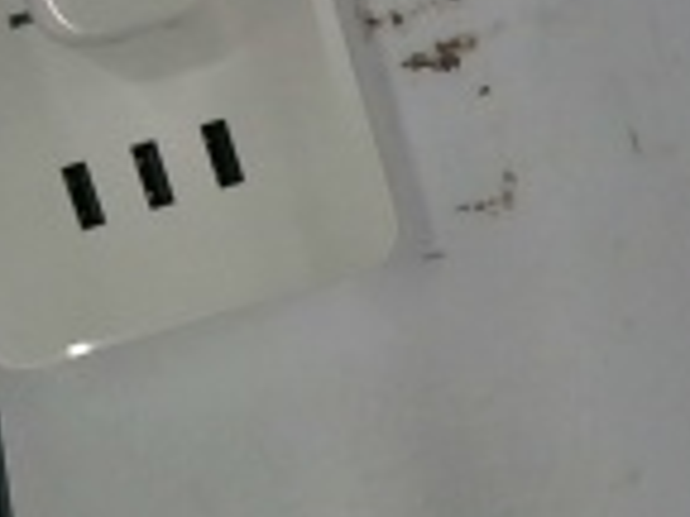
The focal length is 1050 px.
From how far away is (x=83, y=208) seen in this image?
0.206 meters

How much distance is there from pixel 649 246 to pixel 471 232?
0.134 feet

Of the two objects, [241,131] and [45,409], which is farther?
[45,409]

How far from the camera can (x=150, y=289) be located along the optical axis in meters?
0.207

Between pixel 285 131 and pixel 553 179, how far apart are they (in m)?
0.065

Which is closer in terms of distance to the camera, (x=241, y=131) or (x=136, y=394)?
(x=241, y=131)

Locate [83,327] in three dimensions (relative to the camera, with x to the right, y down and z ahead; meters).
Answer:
(-0.051, 0.014, 0.207)

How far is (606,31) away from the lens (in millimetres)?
233

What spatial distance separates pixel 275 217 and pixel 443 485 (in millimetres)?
78

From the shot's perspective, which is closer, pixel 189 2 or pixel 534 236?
pixel 189 2

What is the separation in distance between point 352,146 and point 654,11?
0.259 ft

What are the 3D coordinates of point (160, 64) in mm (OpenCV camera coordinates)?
(-35, -36, 205)

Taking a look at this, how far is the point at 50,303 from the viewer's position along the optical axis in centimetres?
20.7

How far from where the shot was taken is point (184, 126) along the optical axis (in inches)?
8.08

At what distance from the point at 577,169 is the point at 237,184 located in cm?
7.9

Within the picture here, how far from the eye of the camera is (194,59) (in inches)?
8.05

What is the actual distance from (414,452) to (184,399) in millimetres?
54

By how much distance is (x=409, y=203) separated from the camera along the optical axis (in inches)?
9.24

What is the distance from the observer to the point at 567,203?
23.5 centimetres

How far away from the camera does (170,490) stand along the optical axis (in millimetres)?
238

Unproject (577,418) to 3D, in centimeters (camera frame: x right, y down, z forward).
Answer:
(5.4, 3.7, 23.8)
